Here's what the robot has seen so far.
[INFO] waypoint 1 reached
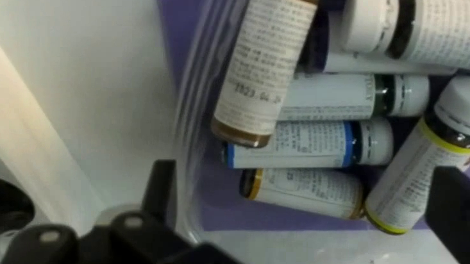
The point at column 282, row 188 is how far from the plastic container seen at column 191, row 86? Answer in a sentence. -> It comes to 6.3 centimeters.
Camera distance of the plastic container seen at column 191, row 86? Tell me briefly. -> About 21.8 centimeters from the camera.
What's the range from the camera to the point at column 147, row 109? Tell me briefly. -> Estimated at 22.9 centimeters.
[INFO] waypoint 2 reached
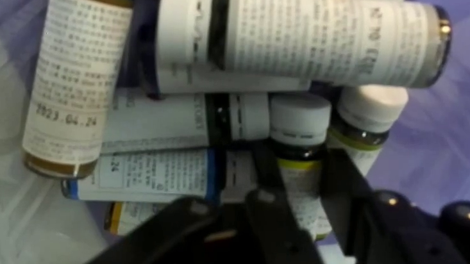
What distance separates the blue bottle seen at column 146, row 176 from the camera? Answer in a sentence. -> I'd say 16.4 centimeters.
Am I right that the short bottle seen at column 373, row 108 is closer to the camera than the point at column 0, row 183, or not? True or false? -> true
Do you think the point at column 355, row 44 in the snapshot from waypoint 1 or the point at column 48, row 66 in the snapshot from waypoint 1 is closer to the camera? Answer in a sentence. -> The point at column 355, row 44 in the snapshot from waypoint 1 is in front.
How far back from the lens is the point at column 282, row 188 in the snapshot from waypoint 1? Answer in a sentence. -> It's roughly 21.4 centimeters from the lens.
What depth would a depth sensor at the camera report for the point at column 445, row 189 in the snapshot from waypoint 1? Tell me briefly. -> About 15.2 centimeters from the camera.
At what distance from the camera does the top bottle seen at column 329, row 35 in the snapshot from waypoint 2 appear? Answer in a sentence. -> The top bottle seen at column 329, row 35 in the snapshot from waypoint 2 sits about 11.9 centimeters away.
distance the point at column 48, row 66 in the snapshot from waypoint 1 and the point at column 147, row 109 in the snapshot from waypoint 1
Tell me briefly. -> 5.0 centimeters or so.
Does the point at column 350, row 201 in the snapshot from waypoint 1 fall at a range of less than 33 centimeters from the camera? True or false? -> true
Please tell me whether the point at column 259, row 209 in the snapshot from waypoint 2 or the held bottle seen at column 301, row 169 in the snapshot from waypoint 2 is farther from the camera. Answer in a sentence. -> I think the held bottle seen at column 301, row 169 in the snapshot from waypoint 2.
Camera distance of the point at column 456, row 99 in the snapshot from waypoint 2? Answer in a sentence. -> It's about 19.0 centimeters away.
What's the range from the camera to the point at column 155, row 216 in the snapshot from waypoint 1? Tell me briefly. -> Somewhere near 12.3 centimeters.
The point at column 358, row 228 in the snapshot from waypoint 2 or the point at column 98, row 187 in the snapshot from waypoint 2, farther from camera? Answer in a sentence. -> The point at column 98, row 187 in the snapshot from waypoint 2, it's more distant.
